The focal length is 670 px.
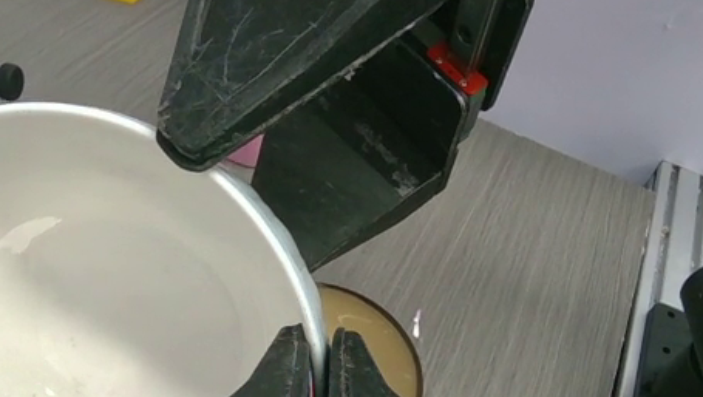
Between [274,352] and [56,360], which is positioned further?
[56,360]

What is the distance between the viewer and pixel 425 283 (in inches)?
21.17

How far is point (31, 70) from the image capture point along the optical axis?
64.1 centimetres

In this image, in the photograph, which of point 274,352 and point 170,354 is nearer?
point 274,352

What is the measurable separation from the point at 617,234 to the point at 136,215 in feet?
1.811

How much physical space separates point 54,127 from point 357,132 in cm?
11.2

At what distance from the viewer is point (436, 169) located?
0.226m

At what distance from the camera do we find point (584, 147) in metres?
0.726

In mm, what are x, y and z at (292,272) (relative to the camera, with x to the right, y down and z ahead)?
(-12, 15, 129)

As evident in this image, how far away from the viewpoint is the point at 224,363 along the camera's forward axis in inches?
6.34

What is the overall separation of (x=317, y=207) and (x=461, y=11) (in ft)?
0.241

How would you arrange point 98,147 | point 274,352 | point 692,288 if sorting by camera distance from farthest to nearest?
point 692,288
point 98,147
point 274,352

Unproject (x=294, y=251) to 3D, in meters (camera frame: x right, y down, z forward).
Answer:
(-0.012, 0.011, 0.136)

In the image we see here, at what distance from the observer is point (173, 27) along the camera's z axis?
2.415ft

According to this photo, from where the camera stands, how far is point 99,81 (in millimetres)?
649

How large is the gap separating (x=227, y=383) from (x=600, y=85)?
0.610 metres

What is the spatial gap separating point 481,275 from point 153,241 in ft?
1.401

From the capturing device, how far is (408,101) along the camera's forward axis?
0.216 metres

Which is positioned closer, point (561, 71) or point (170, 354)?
point (170, 354)

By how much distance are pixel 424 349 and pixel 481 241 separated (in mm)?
132

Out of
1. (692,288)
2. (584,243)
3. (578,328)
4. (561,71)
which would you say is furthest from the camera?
(561,71)

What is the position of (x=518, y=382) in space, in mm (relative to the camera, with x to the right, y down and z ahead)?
(123, 136, 485)

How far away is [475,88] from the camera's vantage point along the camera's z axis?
0.196 meters
